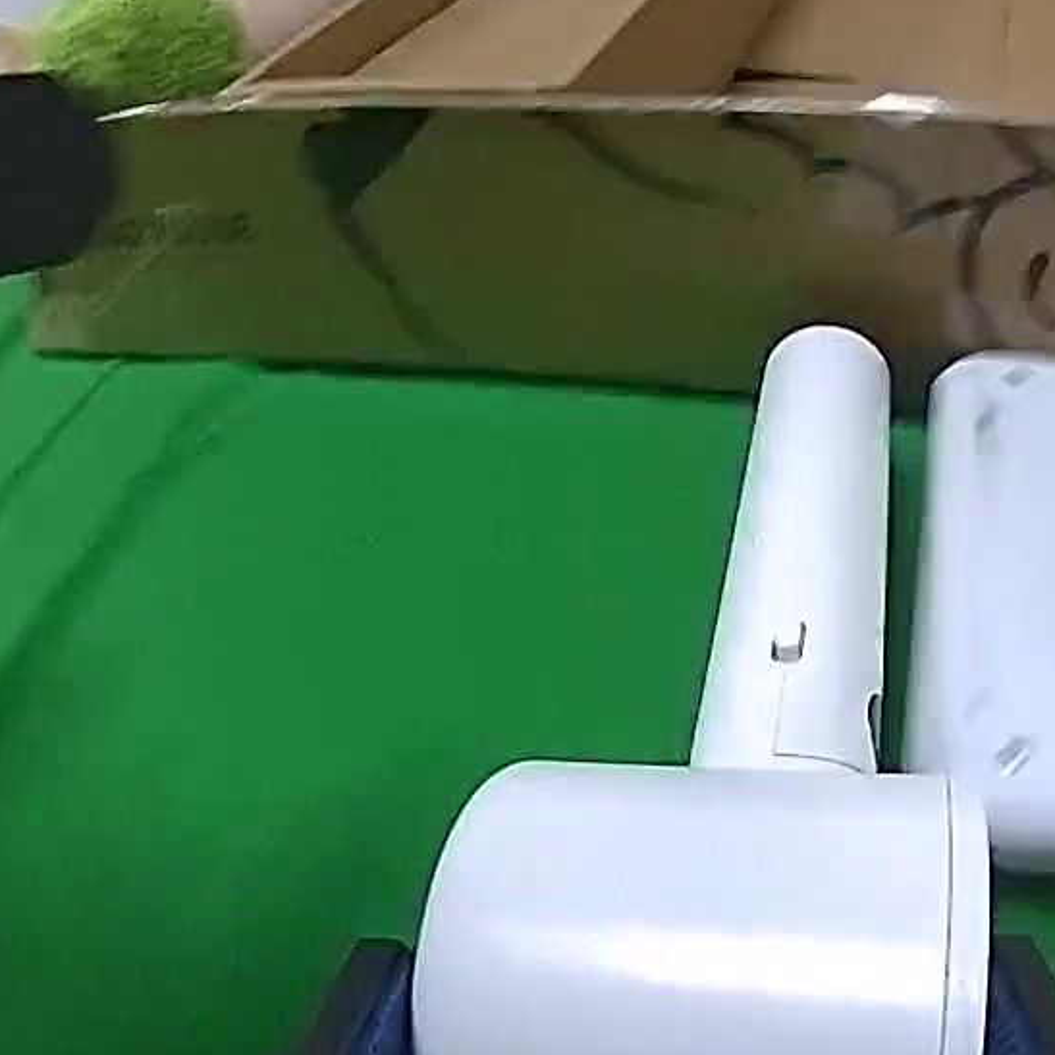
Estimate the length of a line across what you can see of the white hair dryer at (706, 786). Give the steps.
True size ≈ 4.9 cm
Edge pixels: (508, 768), (981, 812)
Size in the image = √((981 − 508)² + (812 − 768)²) = 475 px
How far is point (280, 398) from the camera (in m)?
0.265
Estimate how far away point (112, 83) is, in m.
0.229
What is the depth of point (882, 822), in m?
0.115
